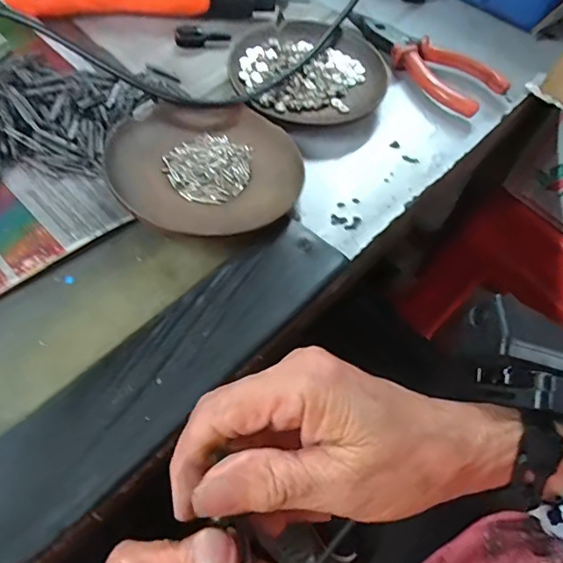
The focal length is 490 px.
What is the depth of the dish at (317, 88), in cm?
36.3
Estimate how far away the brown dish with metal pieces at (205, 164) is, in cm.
29.8
